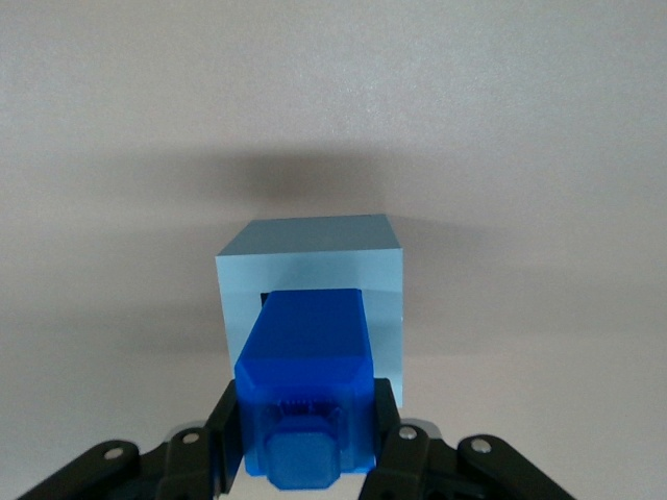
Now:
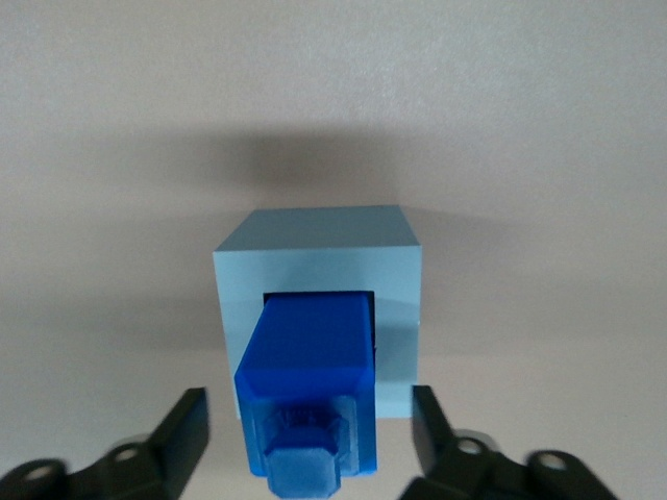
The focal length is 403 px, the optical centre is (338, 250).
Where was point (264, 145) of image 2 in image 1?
[260, 157]
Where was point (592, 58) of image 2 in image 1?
[555, 76]
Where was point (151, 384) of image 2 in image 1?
[155, 385]
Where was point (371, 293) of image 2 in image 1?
[361, 291]
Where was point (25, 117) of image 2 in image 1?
[39, 135]
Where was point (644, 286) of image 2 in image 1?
[613, 282]
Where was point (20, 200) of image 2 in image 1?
[32, 212]
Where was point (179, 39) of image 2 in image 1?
[182, 62]
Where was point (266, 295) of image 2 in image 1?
[264, 294]
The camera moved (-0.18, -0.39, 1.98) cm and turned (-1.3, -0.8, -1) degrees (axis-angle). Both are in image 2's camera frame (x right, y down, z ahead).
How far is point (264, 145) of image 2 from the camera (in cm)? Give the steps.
In image 1: (260, 157)
Lens distortion: small
Without the rotation = (260, 157) rotated by (1.3, 0.8, 1) degrees = (267, 146)
Shift in x = 267 - 264 = 3 px, too small to triangulate
Depth ≈ 23.4 cm
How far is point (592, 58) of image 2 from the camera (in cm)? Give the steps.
In image 1: (555, 76)
Lens distortion: small
Without the rotation = (555, 76) rotated by (1.3, 0.8, 1) degrees = (568, 68)
Shift in x = 568 - 592 = -24 px
Pixels from centre = 568 - 338 = 230 px
Depth = (focal length × move right - pixels from centre × move ahead) / shift = (403 × (-0.18) - 230 × 1.98) / (-24) = (-72.54 - 455.4) / (-24) = -527.94 / (-24) = 22.0 cm
